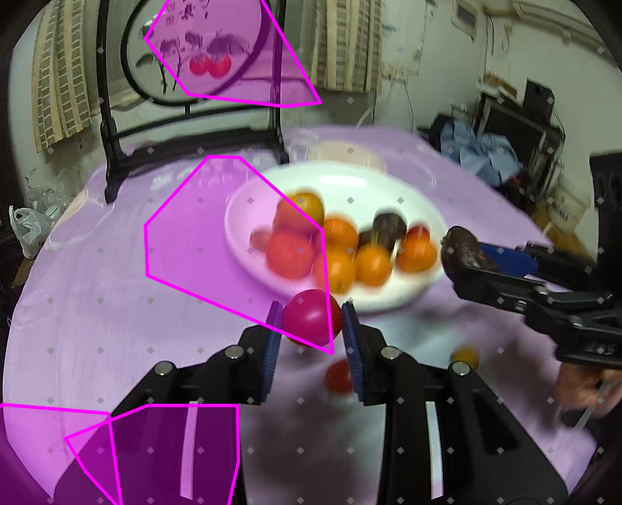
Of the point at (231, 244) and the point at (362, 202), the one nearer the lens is the point at (231, 244).
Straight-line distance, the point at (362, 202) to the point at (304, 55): 0.960 m.
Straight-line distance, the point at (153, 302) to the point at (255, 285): 0.102 m.
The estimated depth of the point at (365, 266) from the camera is 0.198 m.
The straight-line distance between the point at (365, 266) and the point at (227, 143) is 0.365 m.
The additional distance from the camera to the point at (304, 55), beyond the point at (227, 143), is 0.425 m.
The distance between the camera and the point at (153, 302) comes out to 0.185 m.
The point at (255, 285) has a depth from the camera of 0.215 m.
